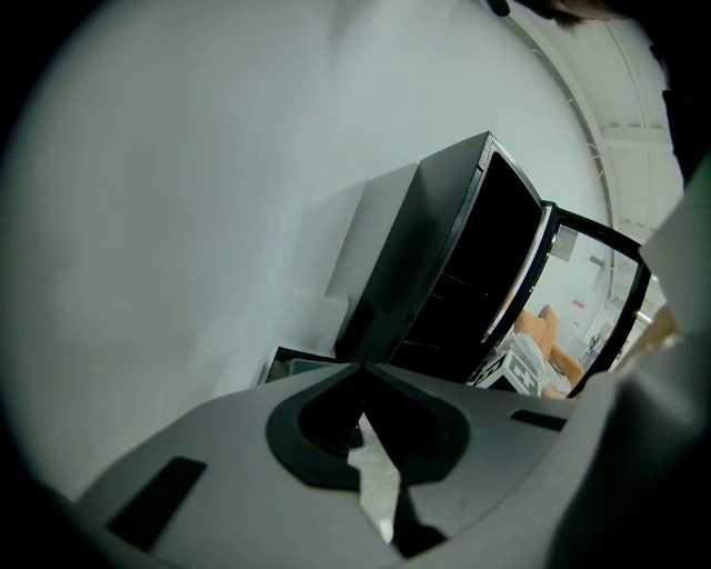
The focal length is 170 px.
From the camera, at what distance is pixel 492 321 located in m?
0.502

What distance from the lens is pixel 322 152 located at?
1.305 feet

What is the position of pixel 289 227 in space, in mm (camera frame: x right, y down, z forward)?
(-174, -132, 381)

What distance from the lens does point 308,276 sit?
614 millimetres

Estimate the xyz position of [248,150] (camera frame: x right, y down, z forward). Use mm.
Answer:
(-107, -125, 118)

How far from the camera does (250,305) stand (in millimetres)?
279

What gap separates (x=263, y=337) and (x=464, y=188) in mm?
670

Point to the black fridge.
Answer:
[468, 267]

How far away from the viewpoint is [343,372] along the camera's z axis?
0.091 metres

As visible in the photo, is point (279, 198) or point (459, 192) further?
point (459, 192)

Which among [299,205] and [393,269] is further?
[393,269]

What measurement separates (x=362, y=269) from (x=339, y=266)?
10.2 cm

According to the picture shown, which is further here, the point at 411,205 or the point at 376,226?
the point at 376,226

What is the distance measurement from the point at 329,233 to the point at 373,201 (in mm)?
223

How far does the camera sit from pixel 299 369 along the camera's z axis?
0.459 meters

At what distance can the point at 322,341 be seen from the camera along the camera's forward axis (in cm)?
72.8

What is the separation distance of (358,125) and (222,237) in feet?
1.937

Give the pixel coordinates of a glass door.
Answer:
(594,299)

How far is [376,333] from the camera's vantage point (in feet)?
1.759
